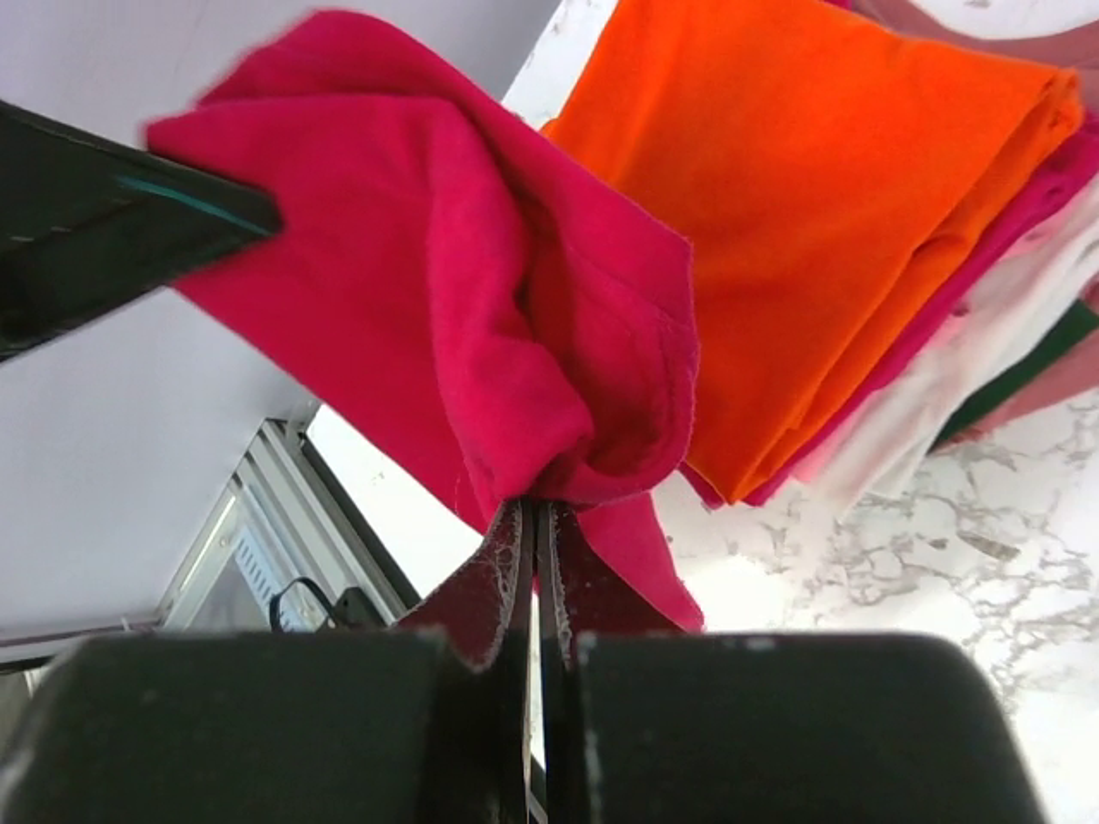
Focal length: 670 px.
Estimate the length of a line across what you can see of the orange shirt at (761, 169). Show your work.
Real size: about 20.4 cm
Edges: (602, 35), (921, 304)
Size in pixels = sqrt((921 - 602)^2 + (304 - 35)^2) = 417 px
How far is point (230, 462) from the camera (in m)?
0.701
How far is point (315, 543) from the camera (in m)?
0.621
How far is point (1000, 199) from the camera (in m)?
0.271
